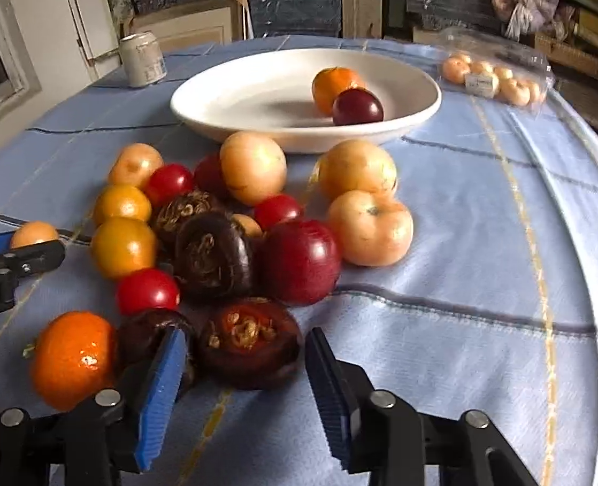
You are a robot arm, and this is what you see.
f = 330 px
From the camera's point of view, how much farther is the spot at x=110, y=137 than the dark brown wrinkled fruit located at x=248, y=350 (cm)?
19.4

The spot at x=415, y=340: more than 23 cm from the lens or not?
No

Quick check: how far is the dark brown wrinkled fruit located at x=248, y=350 from the spot at x=110, y=137 (cm)?
31.9

Which one is closer up, the spot at x=464, y=374 or the spot at x=189, y=28?
spot at x=464, y=374

The spot at x=418, y=117 — depth (cm)?
21.9

how far away is the spot at x=87, y=419 from the camera in this shot
In cm, please.
5.5

How far does the camera sit from the spot at x=452, y=312 (cm)?
15.1

